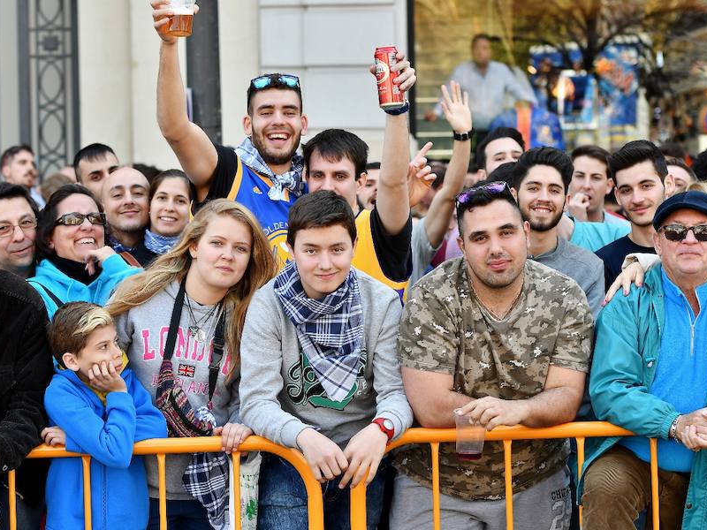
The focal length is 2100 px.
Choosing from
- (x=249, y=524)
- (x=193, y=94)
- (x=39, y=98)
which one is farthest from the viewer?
(x=39, y=98)

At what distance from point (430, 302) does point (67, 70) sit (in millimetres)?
12859

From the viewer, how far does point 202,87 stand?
1333cm

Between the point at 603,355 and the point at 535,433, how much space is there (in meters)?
0.49

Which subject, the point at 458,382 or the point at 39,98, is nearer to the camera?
the point at 458,382

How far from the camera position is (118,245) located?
12.3 meters

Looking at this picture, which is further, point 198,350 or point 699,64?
point 699,64

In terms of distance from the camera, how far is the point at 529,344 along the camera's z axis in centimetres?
897

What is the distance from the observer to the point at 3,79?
71.6ft

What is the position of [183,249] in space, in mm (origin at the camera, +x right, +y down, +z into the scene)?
(-790, -72, 9721)

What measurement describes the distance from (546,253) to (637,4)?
14.3 meters

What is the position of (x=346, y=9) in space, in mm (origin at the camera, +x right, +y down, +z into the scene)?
(-66, -2537, 20781)

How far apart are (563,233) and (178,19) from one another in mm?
3940

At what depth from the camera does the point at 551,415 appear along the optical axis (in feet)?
29.1

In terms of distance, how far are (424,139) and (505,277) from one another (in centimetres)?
1375

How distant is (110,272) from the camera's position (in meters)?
10.8

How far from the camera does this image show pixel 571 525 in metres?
9.88

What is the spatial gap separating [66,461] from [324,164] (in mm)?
2527

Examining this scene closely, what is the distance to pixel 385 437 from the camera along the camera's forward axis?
854 cm

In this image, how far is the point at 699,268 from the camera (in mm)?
9176

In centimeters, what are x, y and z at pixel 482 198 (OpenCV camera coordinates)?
(57, -29, 924)

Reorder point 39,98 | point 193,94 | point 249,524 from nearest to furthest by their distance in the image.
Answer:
point 249,524 < point 193,94 < point 39,98

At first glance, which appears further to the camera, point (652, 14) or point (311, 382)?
point (652, 14)
